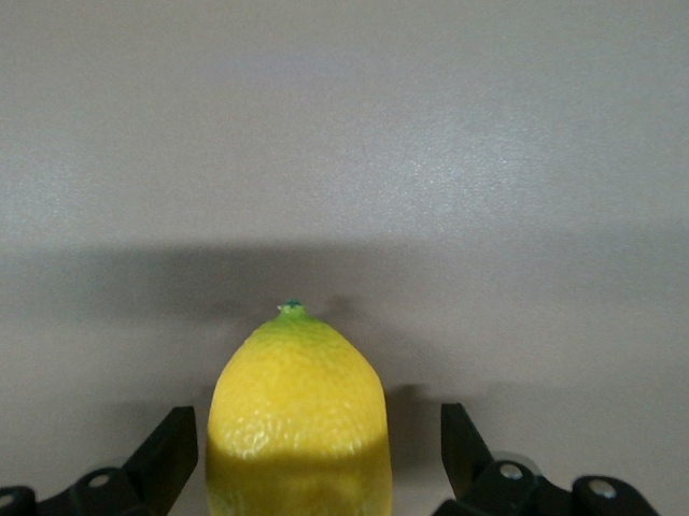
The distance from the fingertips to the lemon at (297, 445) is 4.9 cm.
